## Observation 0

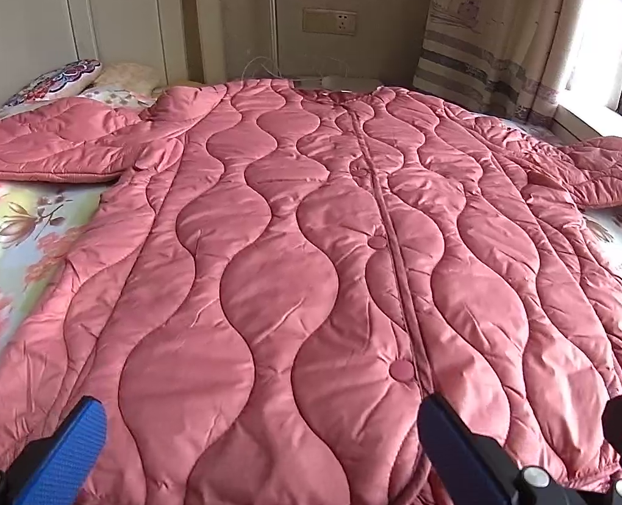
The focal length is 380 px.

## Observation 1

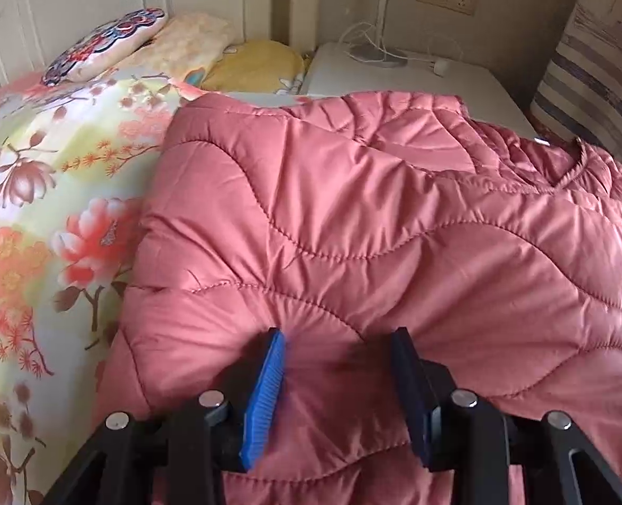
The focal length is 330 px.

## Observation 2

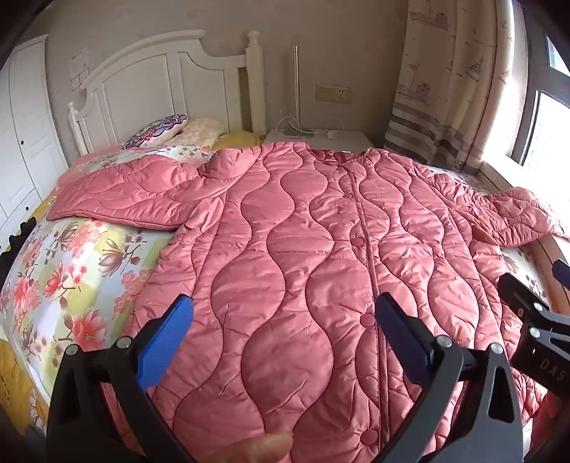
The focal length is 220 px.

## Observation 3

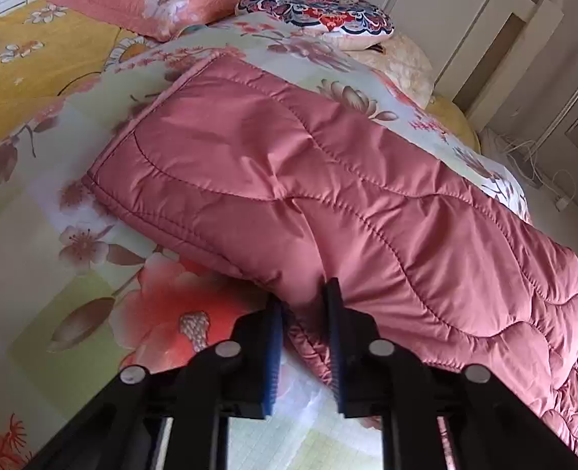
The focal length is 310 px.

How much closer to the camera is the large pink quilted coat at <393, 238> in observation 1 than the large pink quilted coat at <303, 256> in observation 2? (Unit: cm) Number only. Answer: 11.5
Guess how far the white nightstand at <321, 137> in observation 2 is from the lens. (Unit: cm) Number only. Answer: 96.6
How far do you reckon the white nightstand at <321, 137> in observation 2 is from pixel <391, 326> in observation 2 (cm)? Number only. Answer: 101.9
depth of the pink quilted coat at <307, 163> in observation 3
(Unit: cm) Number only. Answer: 14.8
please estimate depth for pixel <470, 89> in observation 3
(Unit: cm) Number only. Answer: 74.6
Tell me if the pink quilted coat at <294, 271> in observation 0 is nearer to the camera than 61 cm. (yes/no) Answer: Yes.
